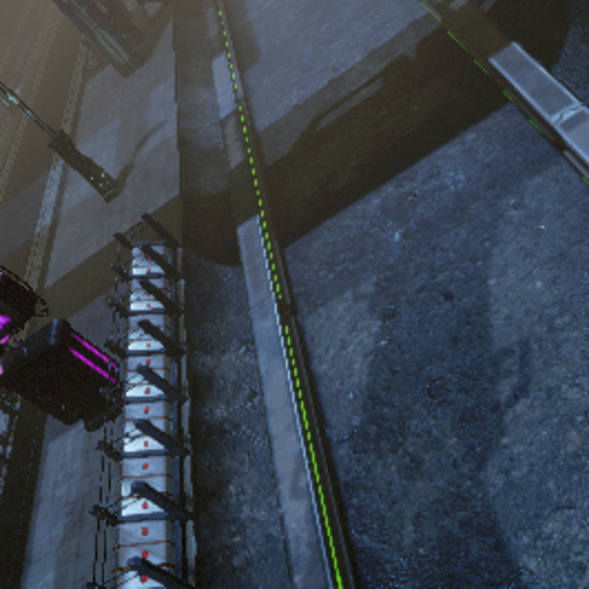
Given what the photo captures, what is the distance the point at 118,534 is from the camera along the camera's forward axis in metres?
11.1

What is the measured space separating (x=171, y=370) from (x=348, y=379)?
11.4 ft

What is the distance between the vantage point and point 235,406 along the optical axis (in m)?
13.5

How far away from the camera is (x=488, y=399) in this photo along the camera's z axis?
10.9m

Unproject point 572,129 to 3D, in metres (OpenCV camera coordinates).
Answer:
(4.73, -2.86, 12.14)

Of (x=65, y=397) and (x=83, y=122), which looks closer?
(x=65, y=397)

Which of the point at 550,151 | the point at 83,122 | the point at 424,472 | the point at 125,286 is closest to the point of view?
the point at 424,472

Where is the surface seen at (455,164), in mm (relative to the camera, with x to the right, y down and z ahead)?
(3272, -2709, 14535)

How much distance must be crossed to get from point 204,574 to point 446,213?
306 inches

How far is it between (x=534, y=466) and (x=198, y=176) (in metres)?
12.8

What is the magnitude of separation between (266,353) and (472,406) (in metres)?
4.00

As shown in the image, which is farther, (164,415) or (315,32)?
(315,32)

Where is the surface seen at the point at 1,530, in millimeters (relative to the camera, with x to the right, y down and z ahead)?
(-5426, 4292, 13190)

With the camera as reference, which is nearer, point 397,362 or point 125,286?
point 397,362

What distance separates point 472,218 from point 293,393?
15.4 ft

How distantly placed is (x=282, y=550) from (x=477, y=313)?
492cm

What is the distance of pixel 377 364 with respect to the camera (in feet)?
41.3

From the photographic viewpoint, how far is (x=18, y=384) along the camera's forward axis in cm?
1318

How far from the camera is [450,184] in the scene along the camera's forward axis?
46.8ft

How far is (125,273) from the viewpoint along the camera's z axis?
50.9 ft

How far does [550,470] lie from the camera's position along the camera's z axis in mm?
9773

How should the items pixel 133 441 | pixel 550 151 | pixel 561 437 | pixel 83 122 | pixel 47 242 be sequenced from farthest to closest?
pixel 83 122
pixel 47 242
pixel 550 151
pixel 133 441
pixel 561 437

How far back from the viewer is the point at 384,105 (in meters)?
17.4
